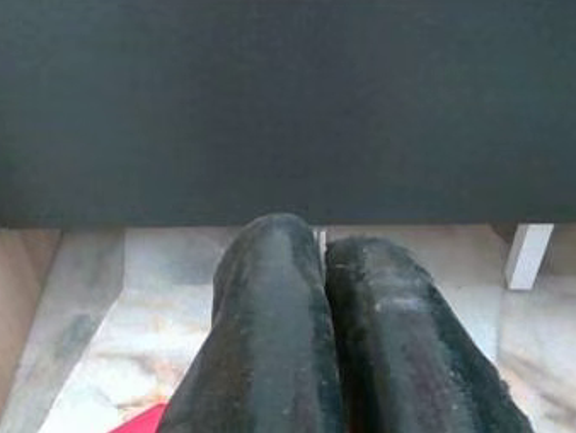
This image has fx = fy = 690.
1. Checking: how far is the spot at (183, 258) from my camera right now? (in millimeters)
1178 mm
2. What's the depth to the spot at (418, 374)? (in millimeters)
62 mm
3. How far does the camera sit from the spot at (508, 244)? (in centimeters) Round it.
119 cm
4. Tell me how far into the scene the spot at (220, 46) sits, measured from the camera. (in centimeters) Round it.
74 cm
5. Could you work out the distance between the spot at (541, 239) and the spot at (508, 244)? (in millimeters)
160 mm
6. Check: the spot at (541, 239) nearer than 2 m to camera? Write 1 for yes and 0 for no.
1
